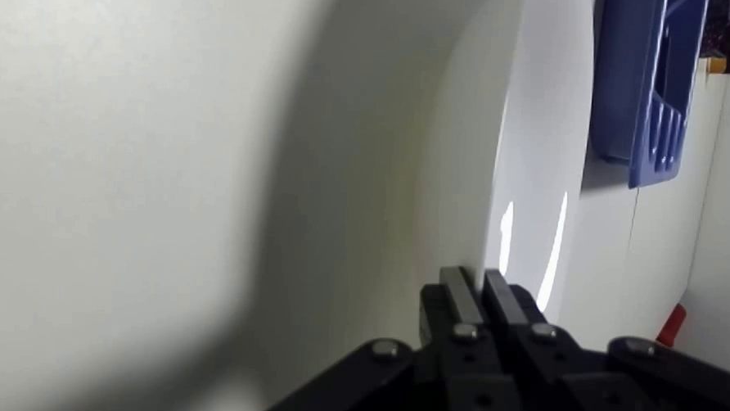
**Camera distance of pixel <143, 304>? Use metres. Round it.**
about 0.13 m

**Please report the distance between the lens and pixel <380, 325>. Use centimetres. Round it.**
about 22 cm

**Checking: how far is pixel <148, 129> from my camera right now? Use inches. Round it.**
about 5 in

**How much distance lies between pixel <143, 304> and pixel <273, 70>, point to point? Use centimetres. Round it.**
about 7 cm

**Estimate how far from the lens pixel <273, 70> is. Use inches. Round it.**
about 6 in

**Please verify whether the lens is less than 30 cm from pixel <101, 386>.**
yes

